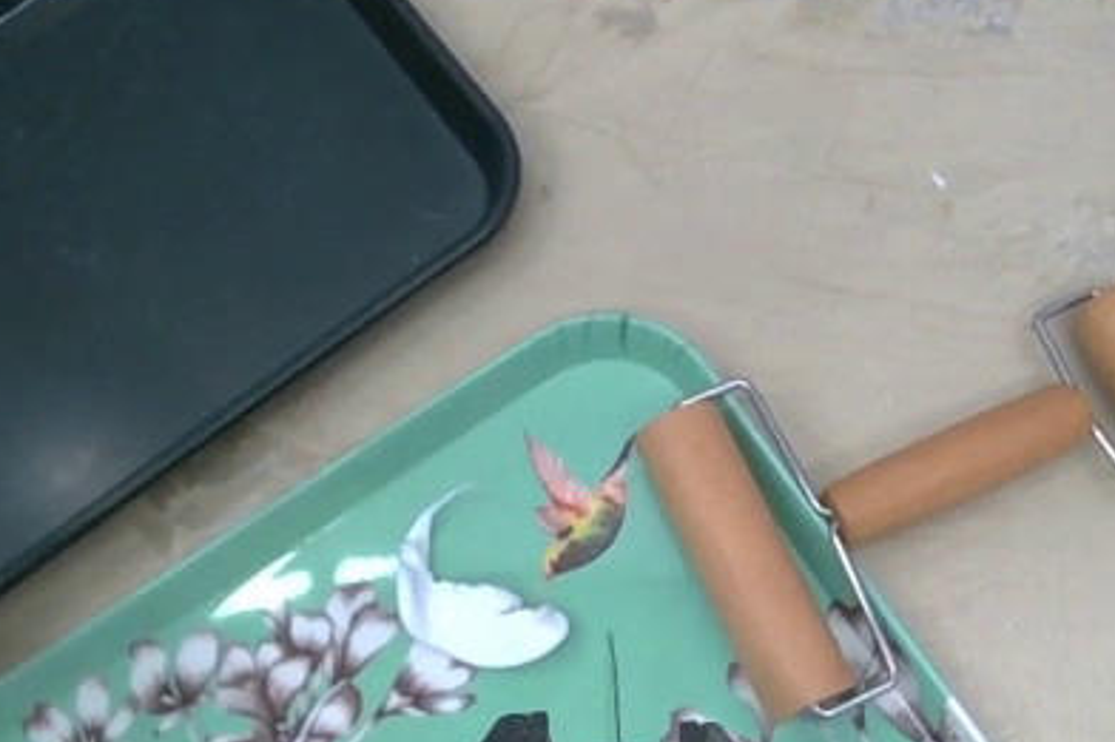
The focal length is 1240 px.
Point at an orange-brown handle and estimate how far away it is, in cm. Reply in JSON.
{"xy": [1019, 433], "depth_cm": 40.6}
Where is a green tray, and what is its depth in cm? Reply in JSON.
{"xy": [248, 683], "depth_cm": 43.4}
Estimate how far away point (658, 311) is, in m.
0.453
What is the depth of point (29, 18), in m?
0.508
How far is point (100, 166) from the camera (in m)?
0.489
